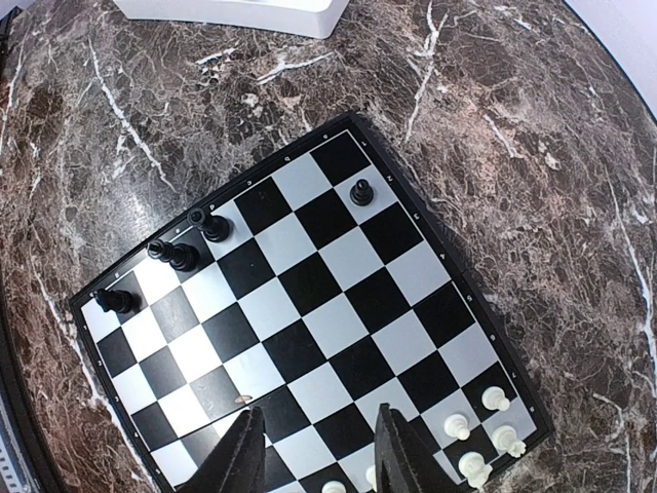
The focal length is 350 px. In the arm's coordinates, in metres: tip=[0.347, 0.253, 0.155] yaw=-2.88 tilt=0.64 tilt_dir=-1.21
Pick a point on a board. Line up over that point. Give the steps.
Board: pixel (334, 307)
Where the gripper would land: (335, 366)
Gap right in the picture: about -0.001 m
Gap up in the picture: about 0.038 m
Picture right, in the arm's axes = (cos(yaw), sin(yaw)) = (cos(-2.88), sin(-2.88)) = (-0.966, -0.259)
Picture up, in the arm's axes = (-sin(yaw), cos(yaw)) = (0.259, -0.966)
Move = gap right * picture right + gap up * picture up = -0.001 * (-0.966, -0.259) + 0.038 * (0.259, -0.966) = (0.011, -0.036) m
Goal = tip + move = (0.347, 0.253) + (0.011, -0.036) = (0.358, 0.217) m
Length of the move = sqrt(0.011^2 + (-0.036)^2) = 0.038 m
Lined up to begin with (within 0.02 m)? 0.038 >= 0.02, so no
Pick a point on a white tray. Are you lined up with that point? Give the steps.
White tray: pixel (304, 17)
Where the gripper would land: (335, 366)
Gap right in the picture: about -0.021 m
Gap up in the picture: about 0.275 m
Picture right, in the arm's axes = (cos(yaw), sin(yaw)) = (cos(-2.88), sin(-2.88)) = (-0.966, -0.259)
Picture up, in the arm's axes = (-sin(yaw), cos(yaw)) = (0.259, -0.966)
Move = gap right * picture right + gap up * picture up = -0.021 * (-0.966, -0.259) + 0.275 * (0.259, -0.966) = (0.092, -0.260) m
Goal = tip + move = (0.347, 0.253) + (0.092, -0.260) = (0.439, -0.007) m
Length of the move = sqrt(0.092^2 + (-0.260)^2) = 0.276 m
Lined up (within 0.02 m)? 0.276 >= 0.02, so no
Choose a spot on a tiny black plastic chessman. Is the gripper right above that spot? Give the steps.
Tiny black plastic chessman: pixel (216, 226)
Where the gripper would land: (335, 366)
Gap right in the picture: about -0.077 m
Gap up in the picture: about 0.090 m
Picture right, in the arm's axes = (cos(yaw), sin(yaw)) = (cos(-2.88), sin(-2.88)) = (-0.966, -0.259)
Picture up, in the arm's axes = (-sin(yaw), cos(yaw)) = (0.259, -0.966)
Move = gap right * picture right + gap up * picture up = -0.077 * (-0.966, -0.259) + 0.090 * (0.259, -0.966) = (0.098, -0.067) m
Goal = tip + move = (0.347, 0.253) + (0.098, -0.067) = (0.445, 0.186) m
Length of the move = sqrt(0.098^2 + (-0.067)^2) = 0.119 m
Lined up (within 0.02 m)? 0.119 >= 0.02, so no
